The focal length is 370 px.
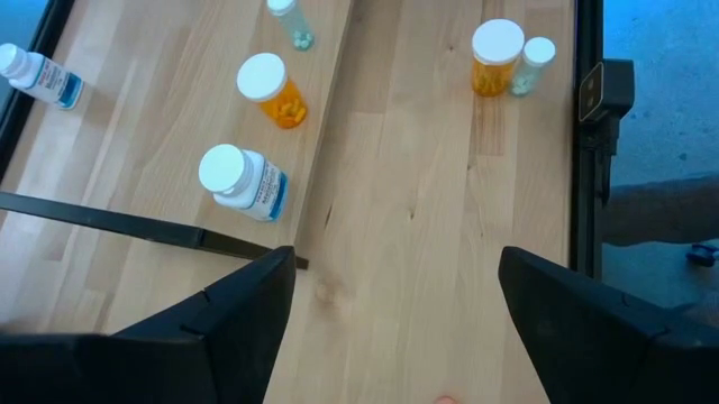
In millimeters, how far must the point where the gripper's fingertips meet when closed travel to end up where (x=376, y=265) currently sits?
260

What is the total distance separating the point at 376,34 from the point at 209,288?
16.79 inches

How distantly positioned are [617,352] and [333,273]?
1.057ft

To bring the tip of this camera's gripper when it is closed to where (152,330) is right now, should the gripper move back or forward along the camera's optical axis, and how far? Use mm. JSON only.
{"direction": "back", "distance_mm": 48}

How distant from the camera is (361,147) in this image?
15.85 inches

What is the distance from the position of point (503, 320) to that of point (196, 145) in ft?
1.177

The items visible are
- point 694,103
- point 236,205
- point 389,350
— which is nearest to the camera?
point 236,205

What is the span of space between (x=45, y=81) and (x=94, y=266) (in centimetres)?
25.4

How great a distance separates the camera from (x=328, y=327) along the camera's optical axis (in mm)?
360

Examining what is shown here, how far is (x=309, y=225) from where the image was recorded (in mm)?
392

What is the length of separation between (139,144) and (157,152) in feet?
0.301

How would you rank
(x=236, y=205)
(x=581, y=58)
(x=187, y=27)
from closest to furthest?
(x=236, y=205), (x=581, y=58), (x=187, y=27)

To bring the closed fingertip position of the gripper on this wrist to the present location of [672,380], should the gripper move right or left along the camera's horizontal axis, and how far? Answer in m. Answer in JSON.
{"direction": "right", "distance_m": 0.035}

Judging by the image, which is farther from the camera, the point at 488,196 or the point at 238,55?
the point at 238,55

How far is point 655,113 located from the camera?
1126 millimetres

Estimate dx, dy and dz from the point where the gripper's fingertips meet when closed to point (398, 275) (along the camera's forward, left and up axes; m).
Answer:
(0.250, -0.025, -0.050)

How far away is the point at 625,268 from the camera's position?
1023 millimetres

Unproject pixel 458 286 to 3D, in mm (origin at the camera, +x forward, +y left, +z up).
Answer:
(345, -91, -77)

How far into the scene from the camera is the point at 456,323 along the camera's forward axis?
1.106 ft

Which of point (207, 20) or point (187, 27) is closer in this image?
point (207, 20)

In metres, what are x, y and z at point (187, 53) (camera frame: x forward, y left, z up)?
(0.431, 0.210, 0.182)

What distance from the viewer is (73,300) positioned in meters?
0.428

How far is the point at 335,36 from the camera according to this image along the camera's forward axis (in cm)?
39.3

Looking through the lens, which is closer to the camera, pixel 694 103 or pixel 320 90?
pixel 320 90

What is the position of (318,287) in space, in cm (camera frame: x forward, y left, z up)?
(37.2, 4.5, -8.4)

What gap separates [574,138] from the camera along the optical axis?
361 mm

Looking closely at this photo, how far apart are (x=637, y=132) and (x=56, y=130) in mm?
1432
